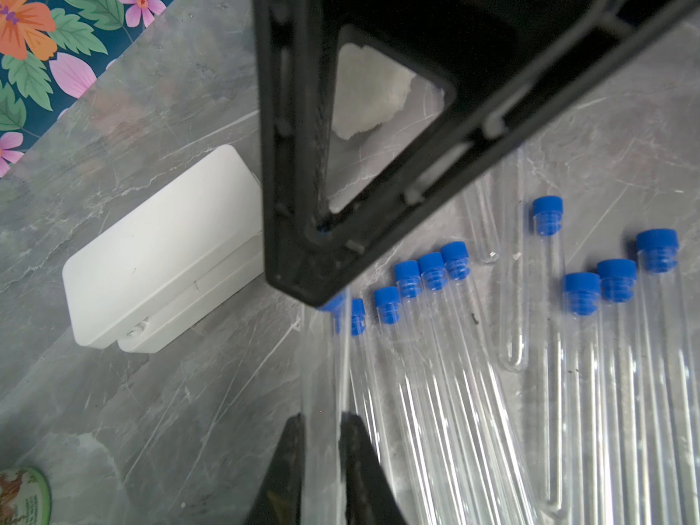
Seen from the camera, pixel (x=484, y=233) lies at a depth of 201 millimetres.
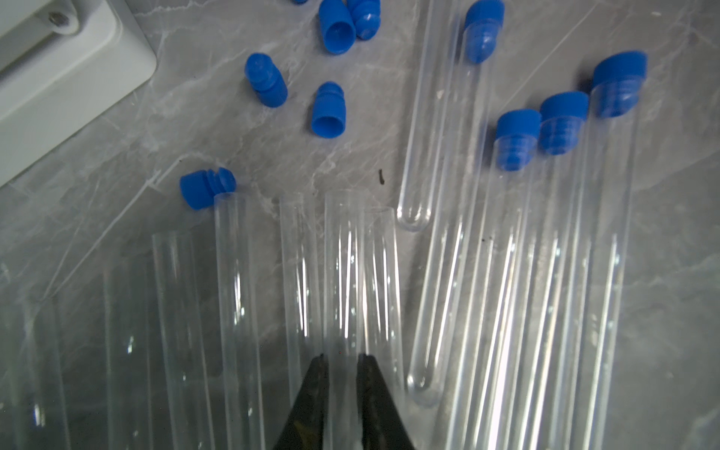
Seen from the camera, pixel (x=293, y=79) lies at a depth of 127 millimetres.
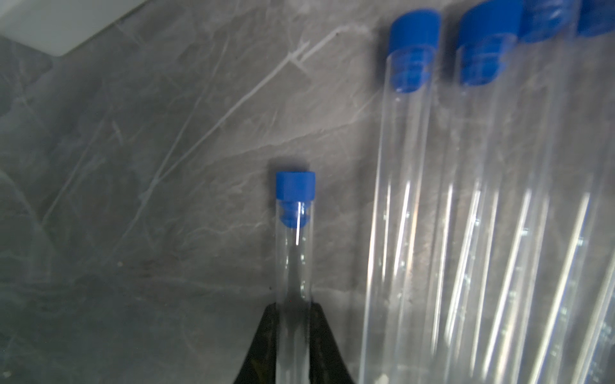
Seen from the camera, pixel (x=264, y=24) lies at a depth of 88 millimetres.
